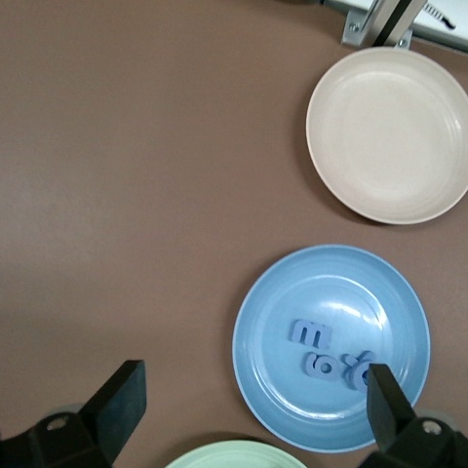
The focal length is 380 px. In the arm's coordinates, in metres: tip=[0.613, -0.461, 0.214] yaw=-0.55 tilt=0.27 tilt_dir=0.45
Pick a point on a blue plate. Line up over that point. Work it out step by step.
Blue plate: pixel (331, 311)
Spot straight below the gripper: (240, 333)
Gap right in the picture ≈ 0.094 m
Gap up in the picture ≈ 0.018 m
Picture right, in the arm's axes = (cos(yaw), sin(yaw)) = (cos(-0.55), sin(-0.55)) = (0.853, -0.523)
Picture up, in the arm's axes = (-sin(yaw), cos(yaw)) = (0.523, 0.853)
Move = gap right × picture right + gap up × picture up = 0.094 × (0.853, -0.523) + 0.018 × (0.523, 0.853) = (0.090, -0.034) m
Goal = tip + move = (0.613, -0.461) + (0.090, -0.034) = (0.703, -0.495) m
Distance to move = √(0.090² + (-0.034)²) = 0.096 m
Lined up to begin with (within 0.02 m)? 0.096 ≥ 0.02, so no
